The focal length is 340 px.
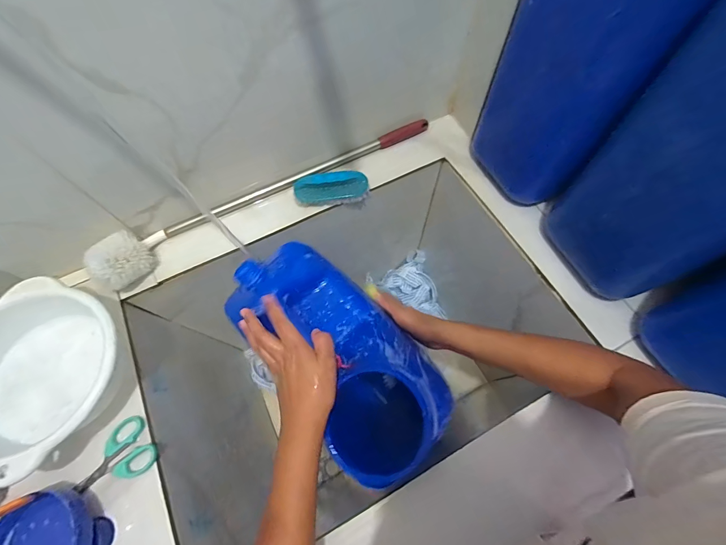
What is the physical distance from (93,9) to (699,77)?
0.55m

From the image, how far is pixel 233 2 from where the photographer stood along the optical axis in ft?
1.17

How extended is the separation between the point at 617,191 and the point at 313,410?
1.368ft

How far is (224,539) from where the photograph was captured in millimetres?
477

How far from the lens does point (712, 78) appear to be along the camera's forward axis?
0.29 metres

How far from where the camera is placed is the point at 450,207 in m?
0.68

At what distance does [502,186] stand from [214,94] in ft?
1.46

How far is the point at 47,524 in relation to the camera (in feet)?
1.28

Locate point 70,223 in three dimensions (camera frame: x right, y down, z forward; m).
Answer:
(-0.412, -0.069, 0.475)

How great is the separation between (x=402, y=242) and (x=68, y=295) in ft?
2.24

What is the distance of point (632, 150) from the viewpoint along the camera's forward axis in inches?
14.08

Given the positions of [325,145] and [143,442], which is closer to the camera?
[143,442]

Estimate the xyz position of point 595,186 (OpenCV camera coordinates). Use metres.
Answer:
(0.283, -0.105, 0.411)

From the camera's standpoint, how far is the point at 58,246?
1.596 ft

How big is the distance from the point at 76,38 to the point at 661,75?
1.825 ft

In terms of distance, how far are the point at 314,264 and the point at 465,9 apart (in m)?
0.43

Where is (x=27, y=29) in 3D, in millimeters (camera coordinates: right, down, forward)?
(-306, -222, 307)

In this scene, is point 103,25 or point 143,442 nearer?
point 103,25

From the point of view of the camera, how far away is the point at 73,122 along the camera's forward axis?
0.38 meters

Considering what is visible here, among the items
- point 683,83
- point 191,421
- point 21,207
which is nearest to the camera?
point 683,83

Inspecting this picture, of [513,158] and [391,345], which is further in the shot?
[513,158]

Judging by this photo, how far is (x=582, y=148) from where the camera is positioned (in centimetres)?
40.2

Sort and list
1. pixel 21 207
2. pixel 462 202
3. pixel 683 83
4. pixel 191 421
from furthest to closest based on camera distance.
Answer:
pixel 462 202 → pixel 191 421 → pixel 21 207 → pixel 683 83
